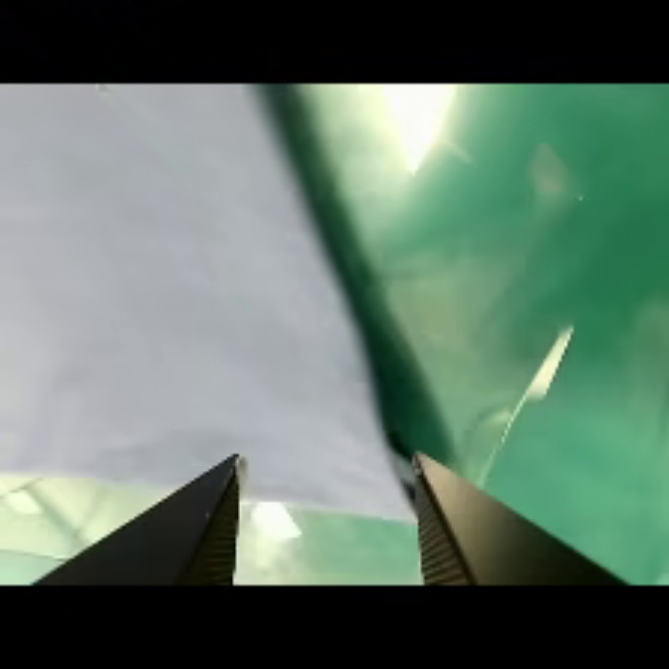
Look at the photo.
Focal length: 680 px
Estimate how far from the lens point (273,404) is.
9.2 in
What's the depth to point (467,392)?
7.8 in
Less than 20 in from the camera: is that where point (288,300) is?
Yes
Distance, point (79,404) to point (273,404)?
3.7 in
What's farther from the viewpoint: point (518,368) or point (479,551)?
Point (518,368)
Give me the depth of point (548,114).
5.6 in
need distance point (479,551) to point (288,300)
4.1 in
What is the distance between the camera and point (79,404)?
11.1 in
